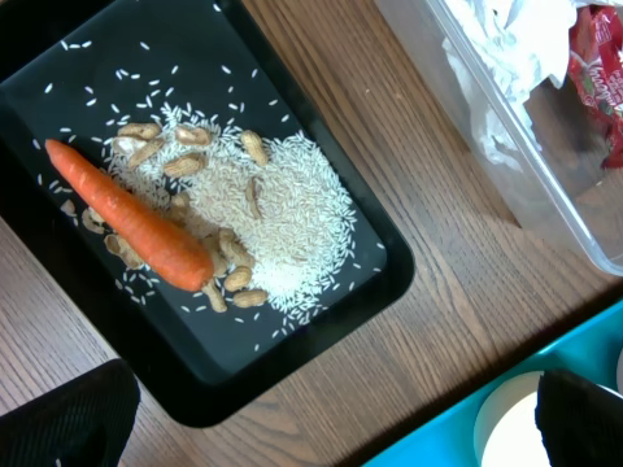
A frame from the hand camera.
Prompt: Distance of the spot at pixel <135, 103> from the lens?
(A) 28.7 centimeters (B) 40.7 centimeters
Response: (A) 28.7 centimeters

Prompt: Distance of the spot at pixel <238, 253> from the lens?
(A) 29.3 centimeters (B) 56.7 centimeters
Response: (A) 29.3 centimeters

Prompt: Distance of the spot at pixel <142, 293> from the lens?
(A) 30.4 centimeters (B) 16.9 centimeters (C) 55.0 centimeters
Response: (A) 30.4 centimeters

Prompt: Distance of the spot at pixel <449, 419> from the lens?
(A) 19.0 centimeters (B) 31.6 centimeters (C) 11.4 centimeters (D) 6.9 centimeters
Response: (B) 31.6 centimeters

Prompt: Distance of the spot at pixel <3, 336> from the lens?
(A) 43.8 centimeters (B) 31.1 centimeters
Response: (B) 31.1 centimeters

